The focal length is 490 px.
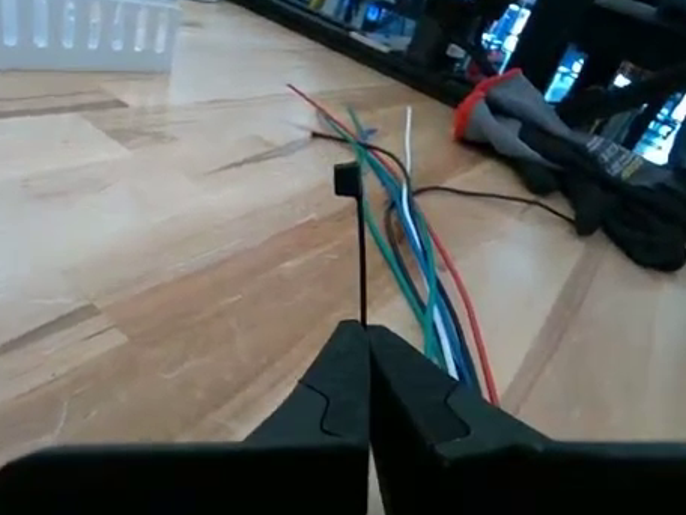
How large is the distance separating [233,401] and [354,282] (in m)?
0.076

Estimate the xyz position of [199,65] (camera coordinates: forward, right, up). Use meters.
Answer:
(0.348, -0.104, 0.139)

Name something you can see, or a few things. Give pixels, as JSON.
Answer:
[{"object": "strip", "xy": [363, 318]}, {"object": "thin dark ziptie", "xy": [361, 255]}]

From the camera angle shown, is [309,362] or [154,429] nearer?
[154,429]

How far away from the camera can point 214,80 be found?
12.98 inches

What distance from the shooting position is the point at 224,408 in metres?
0.123

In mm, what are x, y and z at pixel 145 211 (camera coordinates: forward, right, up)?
(181, -75, 17)

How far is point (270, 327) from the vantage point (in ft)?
0.503

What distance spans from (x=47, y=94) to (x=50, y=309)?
156 mm

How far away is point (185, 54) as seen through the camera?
1.173ft

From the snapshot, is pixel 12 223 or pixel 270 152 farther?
pixel 270 152

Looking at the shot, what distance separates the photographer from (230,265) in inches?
6.77

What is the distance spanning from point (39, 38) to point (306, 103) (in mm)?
171

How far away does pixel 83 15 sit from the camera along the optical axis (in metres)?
0.252

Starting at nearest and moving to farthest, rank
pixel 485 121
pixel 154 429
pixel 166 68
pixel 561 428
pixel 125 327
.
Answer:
pixel 154 429 → pixel 125 327 → pixel 561 428 → pixel 166 68 → pixel 485 121

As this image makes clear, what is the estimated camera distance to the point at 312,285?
7.04 inches

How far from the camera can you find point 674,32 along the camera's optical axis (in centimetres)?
65.2

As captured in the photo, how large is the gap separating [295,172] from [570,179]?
21.9cm
